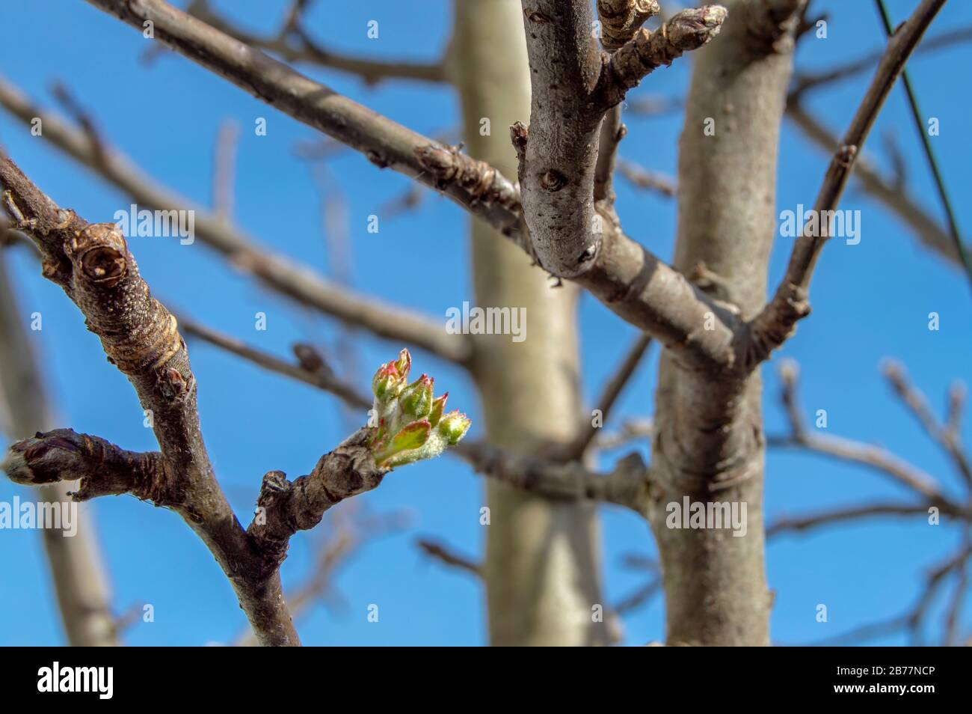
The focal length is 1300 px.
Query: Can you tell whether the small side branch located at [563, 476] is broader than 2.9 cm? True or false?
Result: False
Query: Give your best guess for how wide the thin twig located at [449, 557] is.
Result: Approximately 0.9 cm
